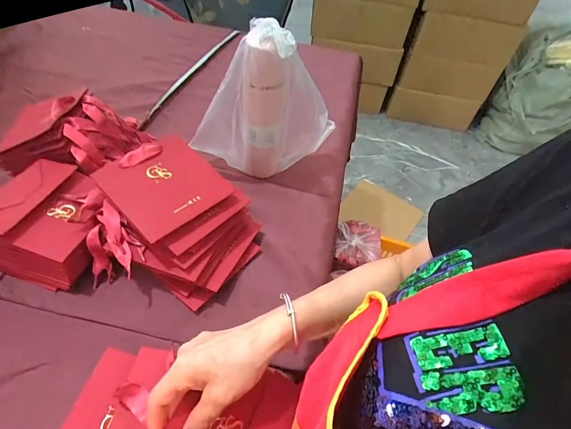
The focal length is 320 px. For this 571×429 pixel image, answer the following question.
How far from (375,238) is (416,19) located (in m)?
1.705

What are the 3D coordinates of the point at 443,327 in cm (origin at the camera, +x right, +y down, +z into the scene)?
(8.5, 6.1, 17.4)

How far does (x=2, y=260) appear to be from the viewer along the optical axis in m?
0.436

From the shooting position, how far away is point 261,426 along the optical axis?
1.020 ft

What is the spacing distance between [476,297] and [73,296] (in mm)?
491

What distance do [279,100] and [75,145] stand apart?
329 mm

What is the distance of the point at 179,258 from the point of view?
1.371ft

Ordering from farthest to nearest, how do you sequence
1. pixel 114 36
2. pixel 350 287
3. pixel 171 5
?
1. pixel 171 5
2. pixel 114 36
3. pixel 350 287

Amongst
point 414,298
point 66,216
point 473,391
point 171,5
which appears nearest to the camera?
point 473,391

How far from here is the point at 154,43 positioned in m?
0.785

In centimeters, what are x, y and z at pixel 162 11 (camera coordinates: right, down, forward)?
(-76.4, -125.9, 198.8)

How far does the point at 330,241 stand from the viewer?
568 millimetres

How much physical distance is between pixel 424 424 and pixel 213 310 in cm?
34.4

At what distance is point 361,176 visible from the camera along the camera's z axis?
6.703 feet

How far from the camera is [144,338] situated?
428 millimetres

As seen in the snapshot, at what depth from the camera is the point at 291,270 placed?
51.9 centimetres

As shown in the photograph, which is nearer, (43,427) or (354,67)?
(43,427)

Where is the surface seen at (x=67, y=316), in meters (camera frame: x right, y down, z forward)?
(-0.296, 0.138, 0.436)

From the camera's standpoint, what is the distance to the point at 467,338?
167 millimetres

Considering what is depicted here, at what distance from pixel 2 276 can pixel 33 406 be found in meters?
0.194

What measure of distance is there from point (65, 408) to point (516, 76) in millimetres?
2834

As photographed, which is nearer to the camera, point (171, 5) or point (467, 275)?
point (467, 275)

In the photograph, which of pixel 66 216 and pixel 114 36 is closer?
pixel 66 216
